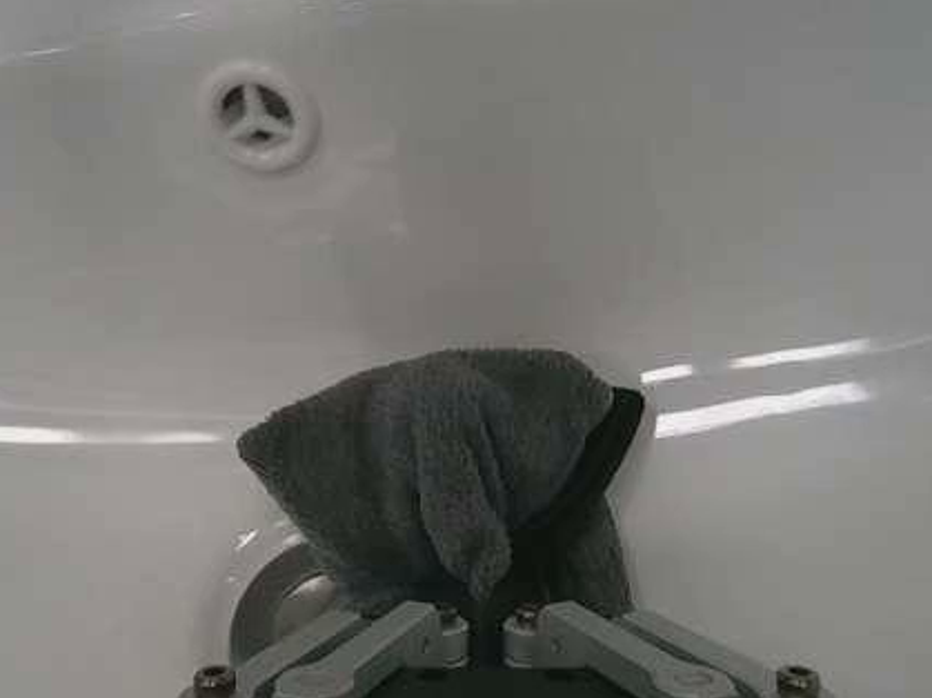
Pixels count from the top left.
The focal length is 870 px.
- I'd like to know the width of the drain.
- 1 inch
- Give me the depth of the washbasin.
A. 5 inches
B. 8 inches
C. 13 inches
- B
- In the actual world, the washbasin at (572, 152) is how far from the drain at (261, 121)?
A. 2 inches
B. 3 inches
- B
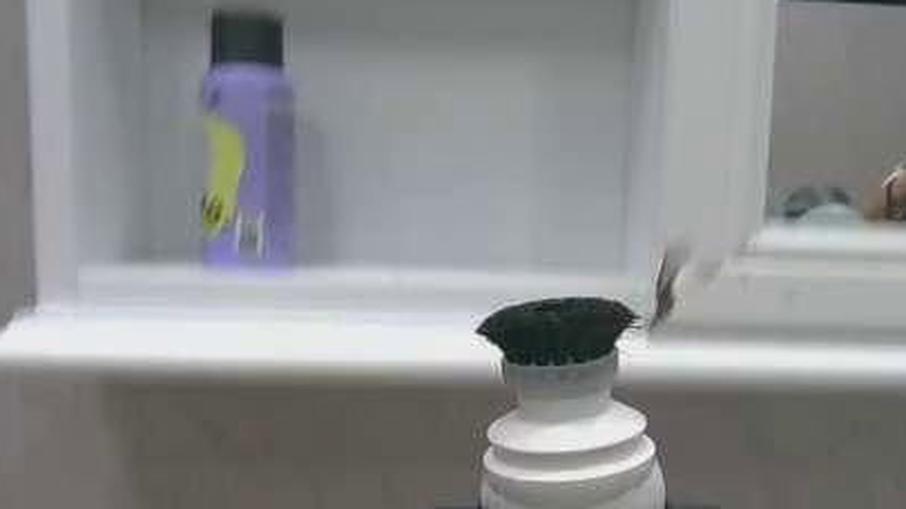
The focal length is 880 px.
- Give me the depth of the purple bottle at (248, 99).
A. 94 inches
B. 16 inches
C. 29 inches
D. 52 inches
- B
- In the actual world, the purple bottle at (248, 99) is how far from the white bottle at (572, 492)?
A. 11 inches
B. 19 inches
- A
